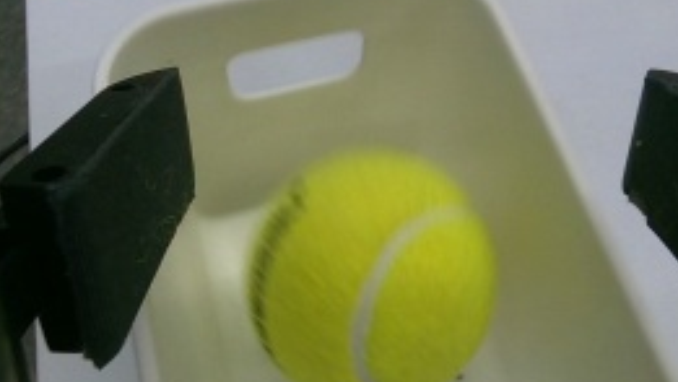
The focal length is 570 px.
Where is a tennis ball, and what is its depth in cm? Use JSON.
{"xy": [372, 279], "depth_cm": 14.1}
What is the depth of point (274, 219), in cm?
15.2
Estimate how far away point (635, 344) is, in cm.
11.7
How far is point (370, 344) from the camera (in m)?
0.143
